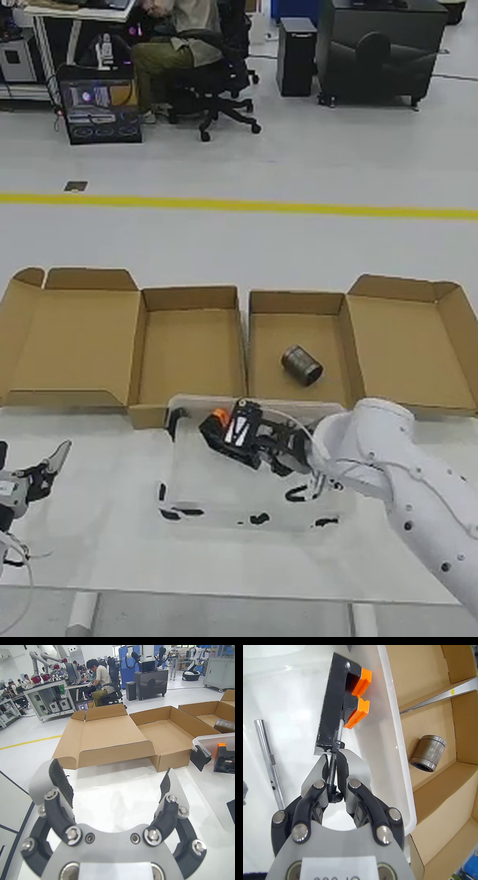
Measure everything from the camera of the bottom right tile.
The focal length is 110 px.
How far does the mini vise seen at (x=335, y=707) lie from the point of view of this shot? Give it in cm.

It's about 9.8 cm away.

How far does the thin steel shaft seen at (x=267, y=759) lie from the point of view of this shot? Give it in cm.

It's about 15.5 cm away.

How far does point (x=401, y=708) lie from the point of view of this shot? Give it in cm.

It's about 24.6 cm away.

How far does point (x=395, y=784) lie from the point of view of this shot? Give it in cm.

It's about 17.2 cm away.

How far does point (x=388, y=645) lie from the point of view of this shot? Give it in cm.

It's about 21.4 cm away.

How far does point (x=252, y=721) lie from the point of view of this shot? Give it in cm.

It's about 13.8 cm away.

